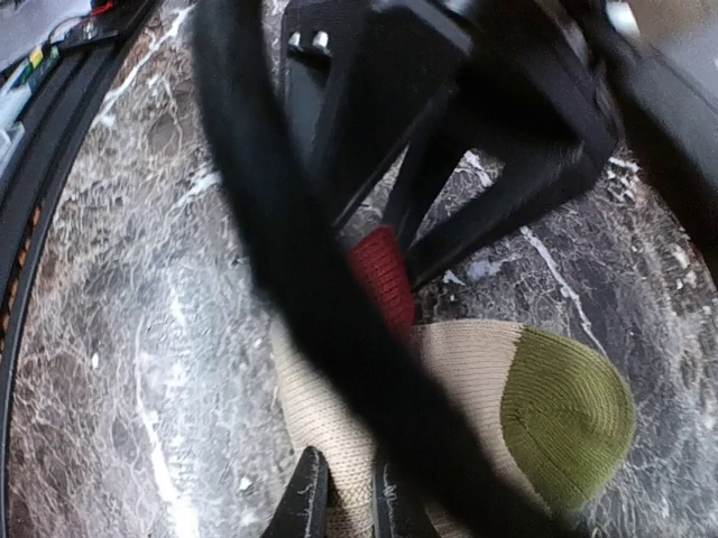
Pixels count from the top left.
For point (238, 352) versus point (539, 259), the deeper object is point (539, 259).
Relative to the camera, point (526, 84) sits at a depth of 6 centimeters.
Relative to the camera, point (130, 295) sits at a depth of 13 centimeters.
